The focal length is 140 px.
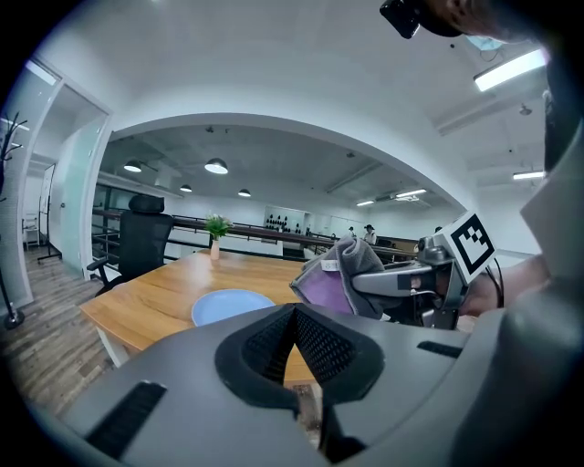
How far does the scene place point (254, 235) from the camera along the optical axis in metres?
1.255

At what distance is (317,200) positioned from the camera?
203.47 inches

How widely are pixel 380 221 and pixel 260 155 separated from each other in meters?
5.162

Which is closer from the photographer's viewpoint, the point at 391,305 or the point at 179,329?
the point at 391,305

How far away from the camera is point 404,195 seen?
3.900 meters

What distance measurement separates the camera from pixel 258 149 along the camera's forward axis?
3356mm

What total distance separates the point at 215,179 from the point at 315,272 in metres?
5.872

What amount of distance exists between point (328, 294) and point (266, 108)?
1.693 meters

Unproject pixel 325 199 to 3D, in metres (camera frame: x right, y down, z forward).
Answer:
(1.313, -1.405, 5.200)

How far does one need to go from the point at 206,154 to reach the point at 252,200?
2.244 m

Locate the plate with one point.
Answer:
(229, 306)

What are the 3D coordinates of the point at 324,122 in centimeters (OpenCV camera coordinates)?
(34.3, -118.5, 118.8)

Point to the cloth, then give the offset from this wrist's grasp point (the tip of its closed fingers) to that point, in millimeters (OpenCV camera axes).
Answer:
(328, 287), offset (51, 30, 96)

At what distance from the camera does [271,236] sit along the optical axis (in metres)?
1.264

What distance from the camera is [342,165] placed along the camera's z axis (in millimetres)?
3613

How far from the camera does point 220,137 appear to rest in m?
2.845

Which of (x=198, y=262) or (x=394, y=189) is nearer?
(x=198, y=262)

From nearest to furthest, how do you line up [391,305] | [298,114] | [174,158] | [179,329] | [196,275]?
[391,305]
[179,329]
[196,275]
[298,114]
[174,158]

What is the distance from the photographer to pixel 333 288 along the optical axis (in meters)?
0.202
